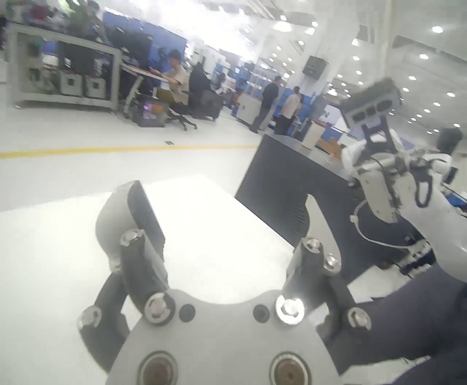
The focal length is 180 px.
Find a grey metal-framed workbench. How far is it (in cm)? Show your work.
Position in the image: (67, 101)
Edges: (60, 102), (65, 34)
Apparent size = sqrt((65 - 60)^2 + (102 - 34)^2) = 68 px
Real size: about 82.6 cm
Depth = focal length * real size / apparent size = 180 * 82.6 / 68 = 218.6 cm
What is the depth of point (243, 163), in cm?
311.4
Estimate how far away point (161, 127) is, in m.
3.071
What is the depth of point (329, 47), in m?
5.128
